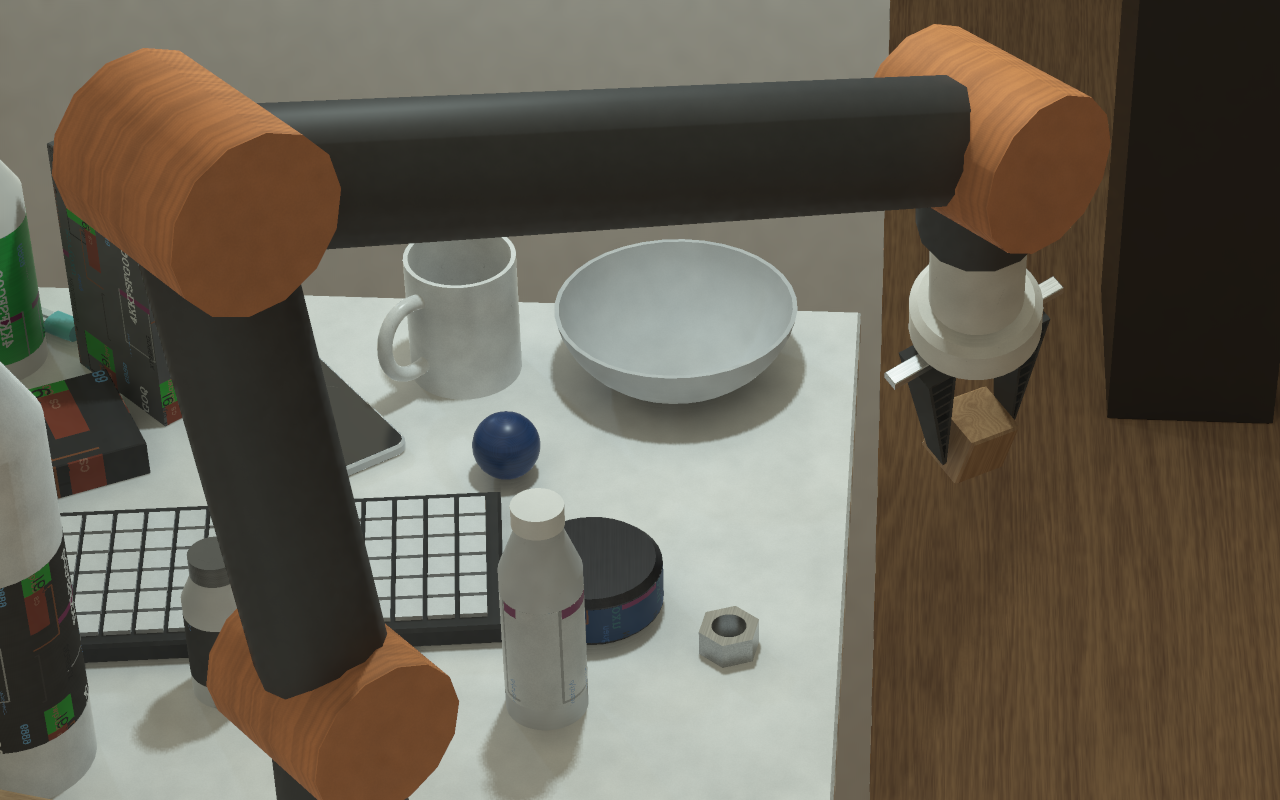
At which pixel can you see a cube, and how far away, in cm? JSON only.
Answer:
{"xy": [977, 435], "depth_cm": 186.3}

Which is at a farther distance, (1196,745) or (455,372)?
(1196,745)

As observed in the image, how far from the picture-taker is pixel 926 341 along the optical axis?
5.793ft

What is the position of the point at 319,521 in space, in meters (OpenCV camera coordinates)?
(-0.148, 0.056, 1.514)

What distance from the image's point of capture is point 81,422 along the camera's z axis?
2.071m

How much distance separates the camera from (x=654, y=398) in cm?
208.0

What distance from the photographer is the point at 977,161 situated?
160.2 centimetres

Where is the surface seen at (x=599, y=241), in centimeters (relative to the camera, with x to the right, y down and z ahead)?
(-3.2, -12.4, 256.9)

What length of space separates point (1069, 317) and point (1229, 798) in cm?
76.6

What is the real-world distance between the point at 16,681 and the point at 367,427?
37.9 centimetres

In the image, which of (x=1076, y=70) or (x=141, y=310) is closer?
(x=141, y=310)

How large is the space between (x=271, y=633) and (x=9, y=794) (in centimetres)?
28.4

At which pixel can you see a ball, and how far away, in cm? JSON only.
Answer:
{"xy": [506, 445], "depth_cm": 202.6}

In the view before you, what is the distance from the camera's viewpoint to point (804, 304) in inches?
101.88

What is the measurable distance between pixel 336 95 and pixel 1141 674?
105.8cm

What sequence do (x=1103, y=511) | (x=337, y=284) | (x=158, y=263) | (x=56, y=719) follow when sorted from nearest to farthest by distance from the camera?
1. (x=158, y=263)
2. (x=56, y=719)
3. (x=337, y=284)
4. (x=1103, y=511)

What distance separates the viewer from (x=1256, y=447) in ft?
11.154

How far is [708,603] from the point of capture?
1954mm

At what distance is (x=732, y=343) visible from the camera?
215.8 centimetres
